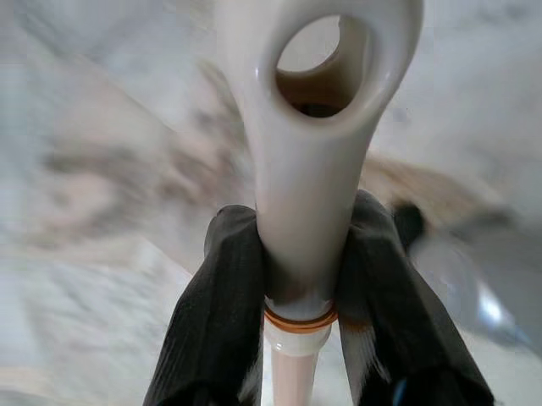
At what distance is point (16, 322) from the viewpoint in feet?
3.00

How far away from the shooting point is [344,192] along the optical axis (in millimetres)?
68

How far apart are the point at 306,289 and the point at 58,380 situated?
1.07 meters

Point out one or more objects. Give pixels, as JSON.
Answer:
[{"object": "cream plastic handle", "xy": [312, 145]}]

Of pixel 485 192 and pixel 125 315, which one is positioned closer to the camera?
pixel 485 192

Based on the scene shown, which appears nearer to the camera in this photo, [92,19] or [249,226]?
[249,226]

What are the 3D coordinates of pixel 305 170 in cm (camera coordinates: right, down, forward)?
(0.6, -0.6, 6.3)

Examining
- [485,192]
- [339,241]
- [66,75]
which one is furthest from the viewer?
[66,75]

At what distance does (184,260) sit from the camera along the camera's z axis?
76.0 cm

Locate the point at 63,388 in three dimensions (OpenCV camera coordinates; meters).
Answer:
(-0.535, 0.478, 0.881)

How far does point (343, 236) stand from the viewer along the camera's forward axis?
0.08 metres

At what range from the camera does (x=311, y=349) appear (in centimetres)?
10.9

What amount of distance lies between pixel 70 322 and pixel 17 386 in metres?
0.25

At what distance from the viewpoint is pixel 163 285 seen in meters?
0.79

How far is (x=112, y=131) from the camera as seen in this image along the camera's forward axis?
0.84 m

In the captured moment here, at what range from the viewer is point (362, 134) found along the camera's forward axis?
0.06m

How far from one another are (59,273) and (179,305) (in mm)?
975
